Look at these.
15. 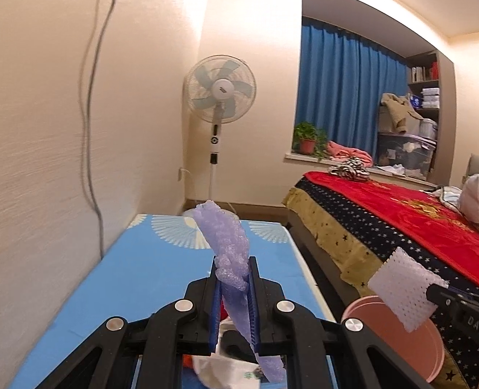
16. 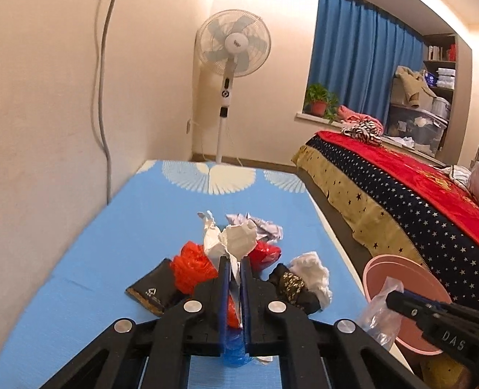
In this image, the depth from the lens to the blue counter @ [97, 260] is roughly 0.27 metres.
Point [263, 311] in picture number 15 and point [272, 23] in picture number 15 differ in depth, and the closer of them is point [263, 311] in picture number 15.
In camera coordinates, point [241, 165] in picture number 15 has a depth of 1.68 metres.
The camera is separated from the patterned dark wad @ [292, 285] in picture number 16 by 0.25 metres.
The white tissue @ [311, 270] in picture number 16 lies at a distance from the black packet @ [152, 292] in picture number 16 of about 0.21 metres.
